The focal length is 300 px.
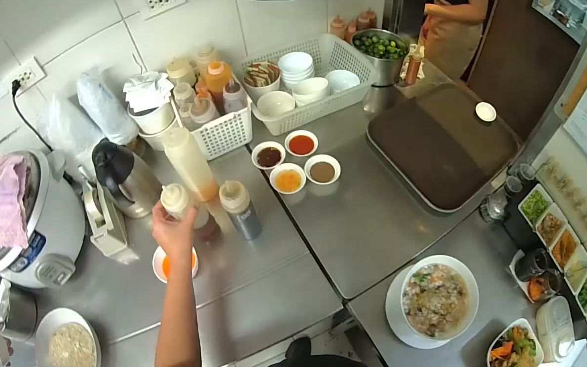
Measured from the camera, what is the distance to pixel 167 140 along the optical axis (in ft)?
1.92

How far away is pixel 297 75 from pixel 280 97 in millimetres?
89

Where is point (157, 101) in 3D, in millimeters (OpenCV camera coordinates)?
(-349, -213, 708)

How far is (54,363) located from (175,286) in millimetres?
442

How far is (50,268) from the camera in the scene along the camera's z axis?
534mm

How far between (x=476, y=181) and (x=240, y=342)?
0.73 m

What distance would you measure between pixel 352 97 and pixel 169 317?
73.4cm

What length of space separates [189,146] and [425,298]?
0.57m

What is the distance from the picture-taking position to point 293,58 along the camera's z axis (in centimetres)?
86.1

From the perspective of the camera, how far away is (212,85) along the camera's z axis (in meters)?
0.72

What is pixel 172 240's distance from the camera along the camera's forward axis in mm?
504

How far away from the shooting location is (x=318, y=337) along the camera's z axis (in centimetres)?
128.7

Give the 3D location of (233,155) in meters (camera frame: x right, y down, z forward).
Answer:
(-0.166, -0.078, 0.830)

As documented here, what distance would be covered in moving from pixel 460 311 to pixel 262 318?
0.42 meters

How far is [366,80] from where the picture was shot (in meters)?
0.86

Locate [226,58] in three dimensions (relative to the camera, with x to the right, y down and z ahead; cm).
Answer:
(-19.2, -36.6, 82.0)

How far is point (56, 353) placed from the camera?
462mm

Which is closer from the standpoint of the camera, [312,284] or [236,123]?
[312,284]

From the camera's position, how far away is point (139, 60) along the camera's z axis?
2.215ft
